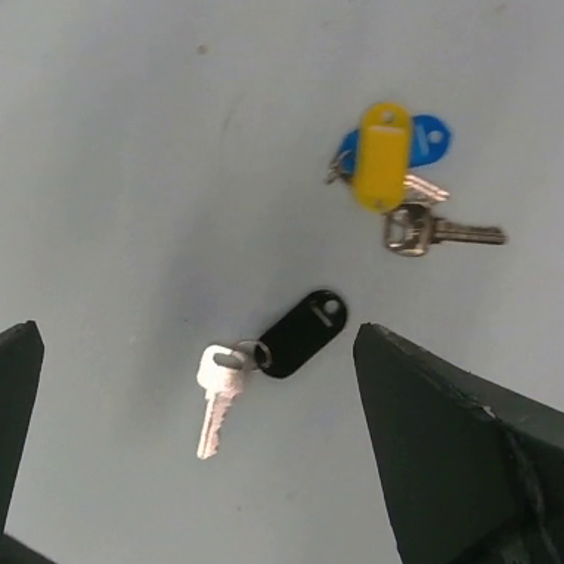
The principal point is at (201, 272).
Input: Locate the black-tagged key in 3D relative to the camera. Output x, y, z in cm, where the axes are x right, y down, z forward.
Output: [4.8, 2.5, 25.9]
